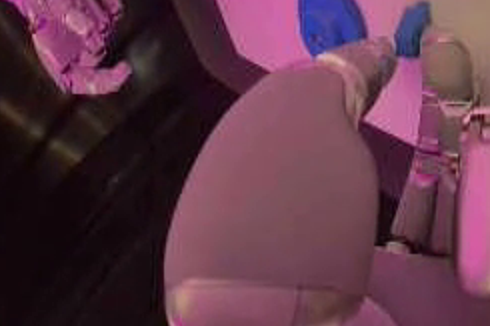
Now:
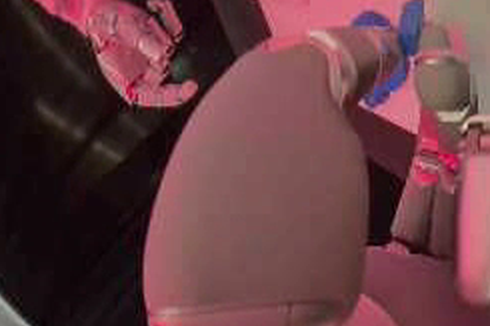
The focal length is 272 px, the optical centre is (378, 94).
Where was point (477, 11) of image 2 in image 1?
out of view
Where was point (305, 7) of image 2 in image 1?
out of view
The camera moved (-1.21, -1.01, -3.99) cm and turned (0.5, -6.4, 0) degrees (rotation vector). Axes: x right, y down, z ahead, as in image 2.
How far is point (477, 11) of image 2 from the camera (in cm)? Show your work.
In image 1: out of view, so can't triangulate
Depth ≈ 15.4 cm
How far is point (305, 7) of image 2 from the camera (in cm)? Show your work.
In image 1: out of view, so can't triangulate
Depth ≈ 29.0 cm
